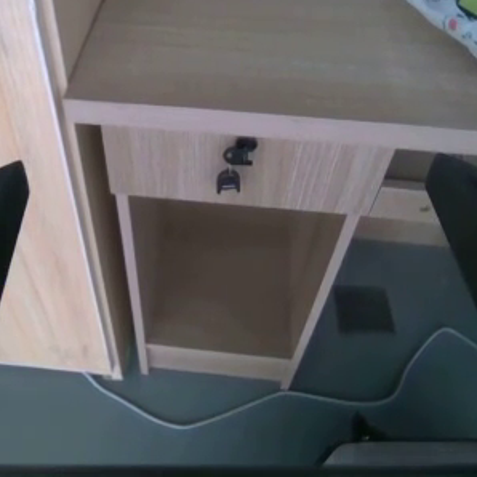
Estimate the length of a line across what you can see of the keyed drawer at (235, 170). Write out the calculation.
Actual size ≈ 29.1 cm
Edge pixels: (108, 160), (379, 182)
Size in the image = √((379 - 108)² + (182 - 160)²) = 272 px
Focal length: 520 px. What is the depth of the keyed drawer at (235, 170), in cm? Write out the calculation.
Distance from the camera = focal length × actual size / size in the image = 520 × 29.1 / 272 = 55.6 cm
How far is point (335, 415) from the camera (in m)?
1.01
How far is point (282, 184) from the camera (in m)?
0.57
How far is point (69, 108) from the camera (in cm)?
50.1
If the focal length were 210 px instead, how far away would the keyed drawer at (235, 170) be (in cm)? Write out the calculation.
Distance from the camera = focal length × actual size / size in the image = 210 × 29.1 / 272 = 22.5 cm
